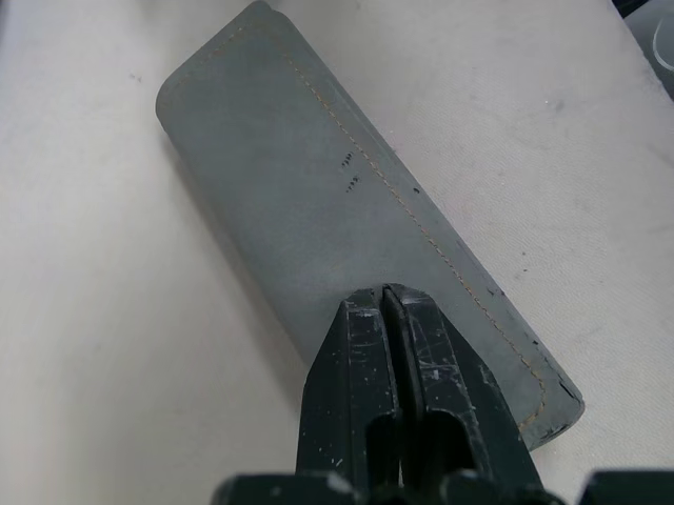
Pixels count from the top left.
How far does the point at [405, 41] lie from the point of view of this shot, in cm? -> 14.1 centimeters
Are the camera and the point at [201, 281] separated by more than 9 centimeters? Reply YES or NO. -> YES
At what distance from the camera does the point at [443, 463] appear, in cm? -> 6.0 centimeters
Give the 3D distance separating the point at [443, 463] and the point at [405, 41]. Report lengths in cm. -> 13.2 centimeters
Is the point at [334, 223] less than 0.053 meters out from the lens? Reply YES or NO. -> NO
